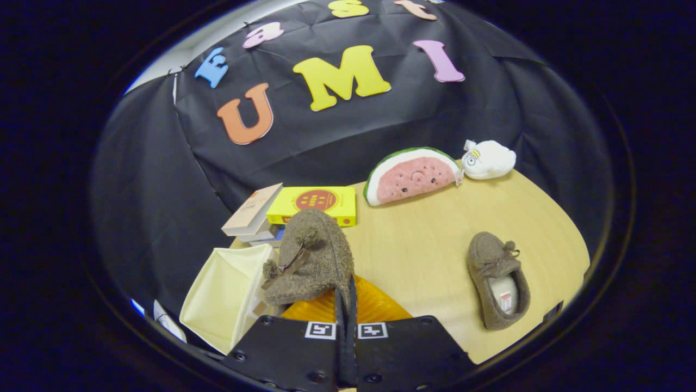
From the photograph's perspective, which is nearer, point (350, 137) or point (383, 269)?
point (383, 269)

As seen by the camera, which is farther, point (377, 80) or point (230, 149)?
point (230, 149)

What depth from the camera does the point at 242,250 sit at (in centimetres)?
28.1

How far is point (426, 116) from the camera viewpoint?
64.4 centimetres

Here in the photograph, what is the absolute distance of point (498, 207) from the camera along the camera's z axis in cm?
36.4

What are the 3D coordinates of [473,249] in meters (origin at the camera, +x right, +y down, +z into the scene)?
(0.225, 0.108, 0.258)

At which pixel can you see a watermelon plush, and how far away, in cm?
(410,177), 47.5 cm

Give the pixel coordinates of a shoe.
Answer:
[310,259]

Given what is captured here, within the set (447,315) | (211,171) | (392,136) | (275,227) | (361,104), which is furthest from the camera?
(211,171)

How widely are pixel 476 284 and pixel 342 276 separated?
259 millimetres

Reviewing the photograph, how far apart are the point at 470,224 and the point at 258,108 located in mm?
970

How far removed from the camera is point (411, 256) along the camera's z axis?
341 mm

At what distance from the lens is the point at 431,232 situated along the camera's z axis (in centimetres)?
38.3

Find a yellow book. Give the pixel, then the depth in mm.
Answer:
[315, 204], 522 mm

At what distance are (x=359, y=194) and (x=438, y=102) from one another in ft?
1.96

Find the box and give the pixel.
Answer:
(223, 296)

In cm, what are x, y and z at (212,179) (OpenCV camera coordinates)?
(-84.9, -13.3, 79.2)

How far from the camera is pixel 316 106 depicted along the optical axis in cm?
64.2

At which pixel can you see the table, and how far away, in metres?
[429,245], 0.350 metres

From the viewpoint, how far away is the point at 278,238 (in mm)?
497

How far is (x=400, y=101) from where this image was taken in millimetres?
616

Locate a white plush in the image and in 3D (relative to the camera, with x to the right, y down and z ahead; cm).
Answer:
[489,159], at (42.5, -13.9, 40.9)

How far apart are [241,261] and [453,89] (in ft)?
3.42
